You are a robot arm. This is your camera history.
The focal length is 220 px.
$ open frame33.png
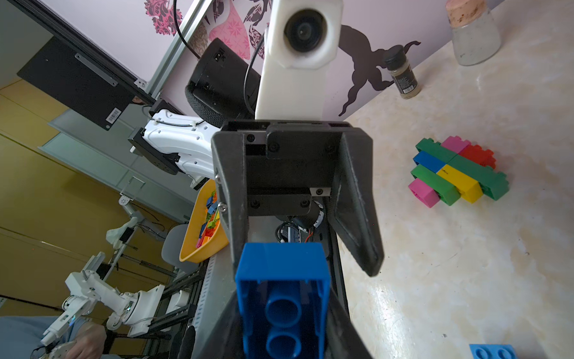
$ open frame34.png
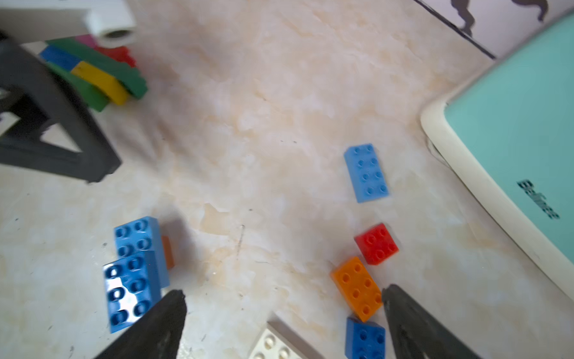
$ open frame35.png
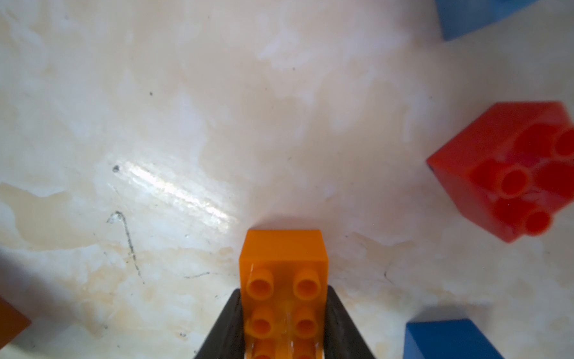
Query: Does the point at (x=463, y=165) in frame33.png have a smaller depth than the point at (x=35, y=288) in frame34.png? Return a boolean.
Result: false
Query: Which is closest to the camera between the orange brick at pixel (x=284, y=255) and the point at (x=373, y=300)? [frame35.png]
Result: orange brick at pixel (x=284, y=255)
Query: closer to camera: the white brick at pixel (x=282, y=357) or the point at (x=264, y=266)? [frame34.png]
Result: white brick at pixel (x=282, y=357)
